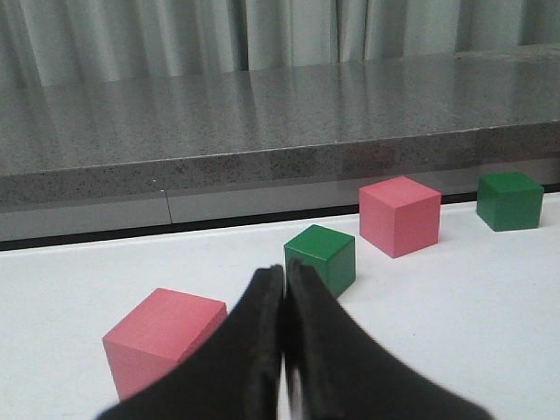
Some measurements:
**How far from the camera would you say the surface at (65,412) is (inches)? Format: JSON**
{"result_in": 13}

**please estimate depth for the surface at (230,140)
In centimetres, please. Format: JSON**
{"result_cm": 57}

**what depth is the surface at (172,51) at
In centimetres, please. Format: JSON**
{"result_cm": 109}

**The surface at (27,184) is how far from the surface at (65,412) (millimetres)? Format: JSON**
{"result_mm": 288}

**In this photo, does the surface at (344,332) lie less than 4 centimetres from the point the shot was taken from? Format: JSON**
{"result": false}

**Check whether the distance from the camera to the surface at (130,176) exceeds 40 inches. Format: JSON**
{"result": false}

